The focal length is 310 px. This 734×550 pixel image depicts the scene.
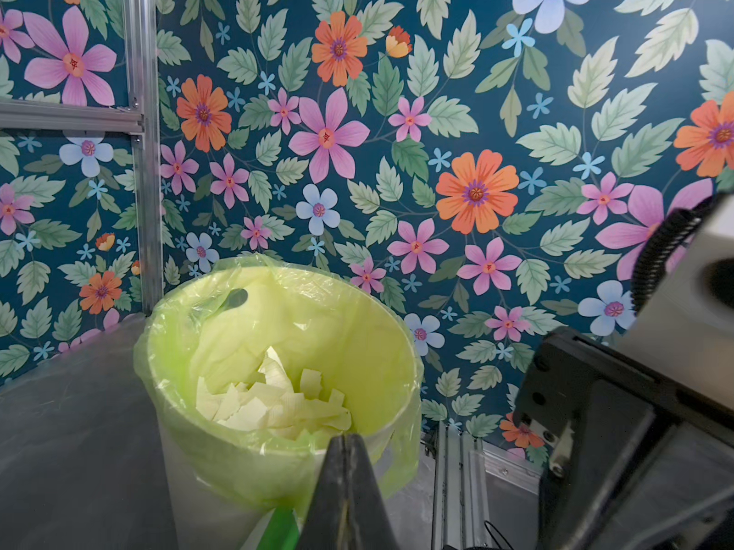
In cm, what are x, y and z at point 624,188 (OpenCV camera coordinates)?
(34.8, -11.0, 43.9)

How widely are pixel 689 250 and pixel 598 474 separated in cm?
7.7

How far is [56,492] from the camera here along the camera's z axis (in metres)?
0.376

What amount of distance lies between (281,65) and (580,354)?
0.538 m

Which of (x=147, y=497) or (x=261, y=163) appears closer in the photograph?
(x=147, y=497)

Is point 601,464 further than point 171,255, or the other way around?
point 171,255

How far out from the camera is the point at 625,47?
0.389 metres

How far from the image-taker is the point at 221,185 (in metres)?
0.589

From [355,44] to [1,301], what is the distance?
0.659m

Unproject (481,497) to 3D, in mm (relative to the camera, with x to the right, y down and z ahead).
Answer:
(200, 366, 549)

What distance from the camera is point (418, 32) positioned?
0.431 meters

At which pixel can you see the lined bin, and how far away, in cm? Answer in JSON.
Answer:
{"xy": [373, 333], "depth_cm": 39.4}

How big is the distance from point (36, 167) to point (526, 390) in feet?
2.243

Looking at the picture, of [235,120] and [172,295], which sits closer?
[172,295]

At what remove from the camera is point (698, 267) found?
95mm

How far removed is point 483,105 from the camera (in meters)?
0.444

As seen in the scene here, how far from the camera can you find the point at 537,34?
1.322 feet

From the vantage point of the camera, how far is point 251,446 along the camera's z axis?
19.7cm
